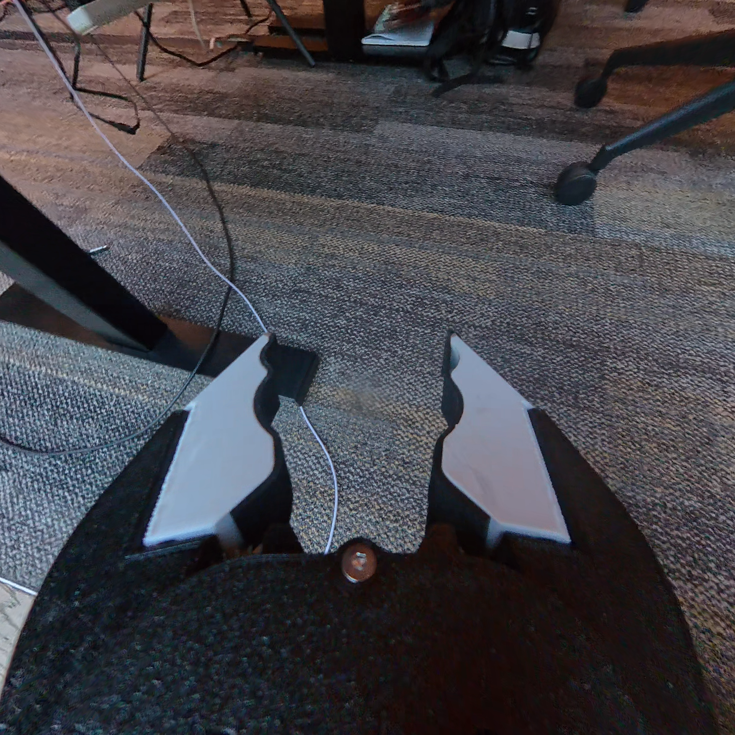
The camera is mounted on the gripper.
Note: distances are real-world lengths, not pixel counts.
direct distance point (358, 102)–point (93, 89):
0.822 m
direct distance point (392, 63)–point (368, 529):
1.226 m
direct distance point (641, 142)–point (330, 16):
0.870 m
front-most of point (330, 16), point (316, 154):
Point (316, 154)
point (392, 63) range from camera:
0.915 m
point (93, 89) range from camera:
0.933 m
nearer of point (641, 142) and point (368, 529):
Point (368, 529)
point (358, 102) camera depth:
0.824 m
